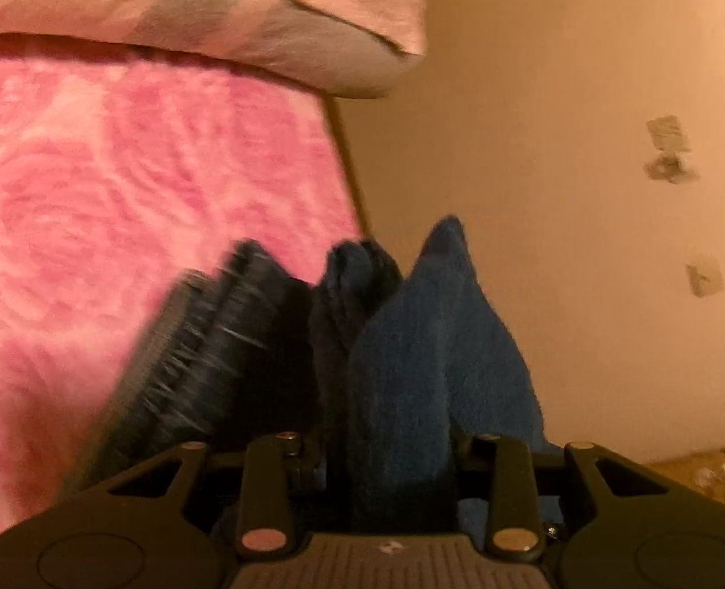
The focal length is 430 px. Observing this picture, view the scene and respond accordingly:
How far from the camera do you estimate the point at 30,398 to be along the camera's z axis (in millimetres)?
180

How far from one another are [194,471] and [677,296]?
115.1cm

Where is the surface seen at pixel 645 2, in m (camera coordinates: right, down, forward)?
(0.767, -0.835, 0.780)

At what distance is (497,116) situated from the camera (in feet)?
3.585

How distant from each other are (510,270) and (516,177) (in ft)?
0.852

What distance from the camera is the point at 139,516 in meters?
0.060

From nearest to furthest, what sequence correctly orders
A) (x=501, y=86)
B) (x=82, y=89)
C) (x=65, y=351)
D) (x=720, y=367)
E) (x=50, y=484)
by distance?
(x=50, y=484)
(x=65, y=351)
(x=82, y=89)
(x=720, y=367)
(x=501, y=86)

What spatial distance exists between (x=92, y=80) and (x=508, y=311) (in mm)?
1102

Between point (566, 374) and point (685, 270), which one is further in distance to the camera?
point (566, 374)

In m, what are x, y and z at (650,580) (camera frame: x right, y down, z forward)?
(0.040, 0.040, 0.039)

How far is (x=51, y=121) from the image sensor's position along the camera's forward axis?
22.0cm

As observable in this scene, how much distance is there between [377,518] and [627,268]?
1.095m

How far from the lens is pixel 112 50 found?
260mm

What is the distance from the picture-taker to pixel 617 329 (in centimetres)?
96.8

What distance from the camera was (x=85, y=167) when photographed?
0.240m

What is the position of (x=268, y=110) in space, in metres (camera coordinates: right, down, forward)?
(-0.097, -0.185, 0.395)

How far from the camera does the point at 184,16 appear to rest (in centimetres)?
22.5

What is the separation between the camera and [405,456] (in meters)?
0.095

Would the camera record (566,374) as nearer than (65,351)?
No

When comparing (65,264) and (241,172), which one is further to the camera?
(241,172)

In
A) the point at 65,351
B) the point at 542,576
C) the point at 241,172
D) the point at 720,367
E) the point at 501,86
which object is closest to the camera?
the point at 542,576

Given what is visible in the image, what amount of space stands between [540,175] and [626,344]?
508 mm

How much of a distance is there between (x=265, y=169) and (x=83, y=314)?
0.710ft
